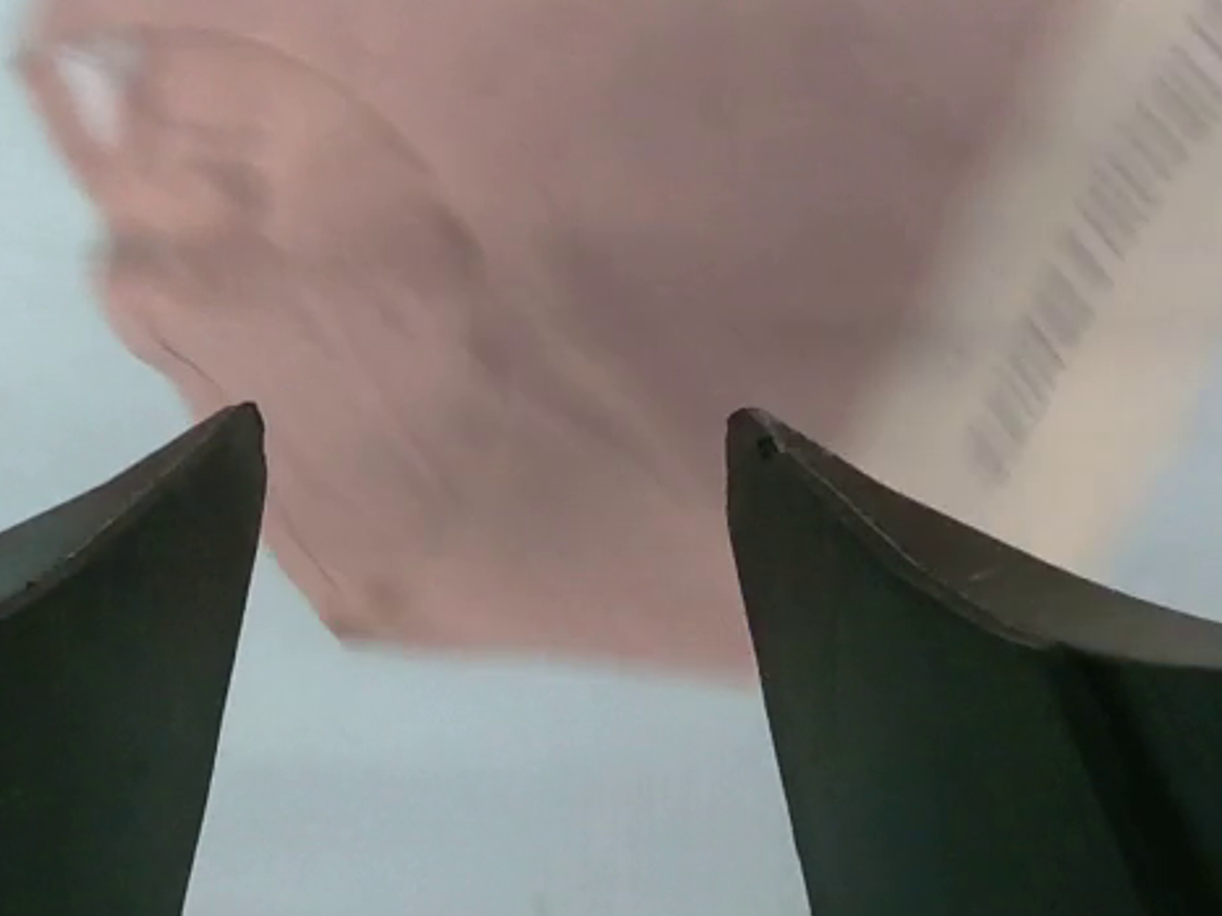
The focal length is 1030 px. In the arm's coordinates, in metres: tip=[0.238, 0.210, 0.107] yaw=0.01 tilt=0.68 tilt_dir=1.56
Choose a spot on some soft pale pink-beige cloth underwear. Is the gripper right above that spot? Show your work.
Soft pale pink-beige cloth underwear: pixel (524, 56)
Where the gripper would land: (489, 304)
Error right in the picture ≈ 0.009 m
Error up in the picture ≈ 0.056 m
Picture right, in the arm's axes = (cos(yaw), sin(yaw)) = (cos(0.01), sin(0.01)) = (1.000, 0.010)
Picture up, in the arm's axes = (-sin(yaw), cos(yaw)) = (-0.010, 1.000)
Move = error right · picture right + error up · picture up = 0.009 · (1.000, 0.010) + 0.056 · (-0.010, 1.000) = (0.008, 0.056) m
Goal = tip + move = (0.238, 0.210) + (0.008, 0.056) = (0.246, 0.266) m
Length of the move = √(0.008² + 0.056²) = 0.057 m
Lined up (within 0.02 m)? 0.057 ≥ 0.02, so no
